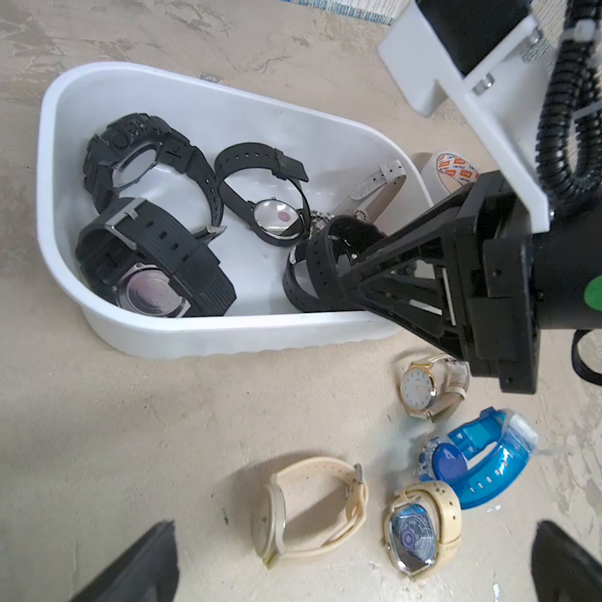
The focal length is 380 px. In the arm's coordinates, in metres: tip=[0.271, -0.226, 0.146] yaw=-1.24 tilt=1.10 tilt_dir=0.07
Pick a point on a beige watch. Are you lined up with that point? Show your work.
Beige watch: at (269, 514)
Going straight down, the gripper lands at: (255, 557)
Error right in the image ≈ 0.001 m
Error up in the image ≈ 0.015 m
Image right, in the arm's axes = (cos(yaw), sin(yaw)) = (cos(-1.24), sin(-1.24)) = (0.325, -0.946)
Image up, in the arm's axes = (-sin(yaw), cos(yaw)) = (0.946, 0.325)
Move = error right × image right + error up × image up = 0.001 × (0.325, -0.946) + 0.015 × (0.946, 0.325) = (0.015, 0.004) m
Goal = tip + move = (0.271, -0.226) + (0.015, 0.004) = (0.286, -0.222) m
Distance to move = √(0.015² + 0.004²) = 0.016 m
Lined up (within 0.02 m)? 0.016 < 0.02, so yes
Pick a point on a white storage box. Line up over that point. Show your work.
White storage box: at (101, 91)
Going straight down, the gripper lands at: (255, 557)
Error right in the image ≈ -0.124 m
Error up in the image ≈ 0.204 m
Image right, in the arm's axes = (cos(yaw), sin(yaw)) = (cos(-1.24), sin(-1.24)) = (0.325, -0.946)
Image up, in the arm's axes = (-sin(yaw), cos(yaw)) = (0.946, 0.325)
Move = error right × image right + error up × image up = -0.124 × (0.325, -0.946) + 0.204 × (0.946, 0.325) = (0.153, 0.184) m
Goal = tip + move = (0.271, -0.226) + (0.153, 0.184) = (0.424, -0.042) m
Distance to move = √(0.153² + 0.184²) = 0.239 m
Lined up before moving (within 0.02 m)? 0.239 ≥ 0.02, so no
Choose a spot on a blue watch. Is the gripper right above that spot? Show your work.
Blue watch: at (510, 440)
Going straight down, the gripper lands at: (255, 557)
Error right in the image ≈ 0.124 m
Error up in the image ≈ 0.053 m
Image right, in the arm's axes = (cos(yaw), sin(yaw)) = (cos(-1.24), sin(-1.24)) = (0.325, -0.946)
Image up, in the arm's axes = (-sin(yaw), cos(yaw)) = (0.946, 0.325)
Move = error right × image right + error up × image up = 0.124 × (0.325, -0.946) + 0.053 × (0.946, 0.325) = (0.090, -0.100) m
Goal = tip + move = (0.271, -0.226) + (0.090, -0.100) = (0.361, -0.326) m
Distance to move = √(0.090² + (-0.100)²) = 0.135 m
Lined up (within 0.02 m)? 0.135 ≥ 0.02, so no
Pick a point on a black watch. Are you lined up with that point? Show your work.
Black watch: at (276, 221)
Going straight down, the gripper lands at: (255, 557)
Error right in the image ≈ -0.012 m (measured parallel to the ground, though from here the point appears right of the landing spot)
Error up in the image ≈ 0.208 m
Image right, in the arm's axes = (cos(yaw), sin(yaw)) = (cos(-1.24), sin(-1.24)) = (0.325, -0.946)
Image up, in the arm's axes = (-sin(yaw), cos(yaw)) = (0.946, 0.325)
Move = error right × image right + error up × image up = -0.012 × (0.325, -0.946) + 0.208 × (0.946, 0.325) = (0.193, 0.079) m
Goal = tip + move = (0.271, -0.226) + (0.193, 0.079) = (0.464, -0.147) m
Distance to move = √(0.193² + 0.079²) = 0.209 m
Lined up (within 0.02 m)? 0.209 ≥ 0.02, so no
